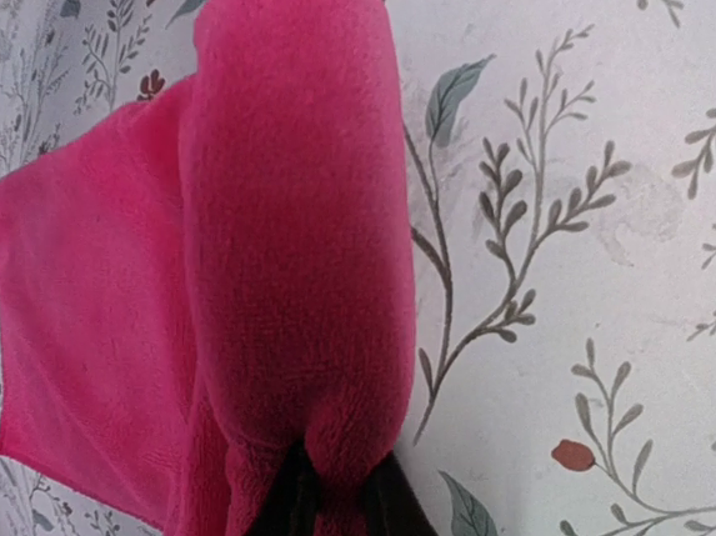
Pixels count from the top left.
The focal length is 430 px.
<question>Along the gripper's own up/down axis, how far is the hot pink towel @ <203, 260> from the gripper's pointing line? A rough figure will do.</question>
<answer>5 centimetres up in the wrist view.</answer>
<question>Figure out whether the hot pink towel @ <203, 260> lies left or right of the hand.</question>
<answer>I'd say left.</answer>
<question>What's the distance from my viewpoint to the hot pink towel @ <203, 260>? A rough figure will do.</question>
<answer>Depth: 8 centimetres.</answer>
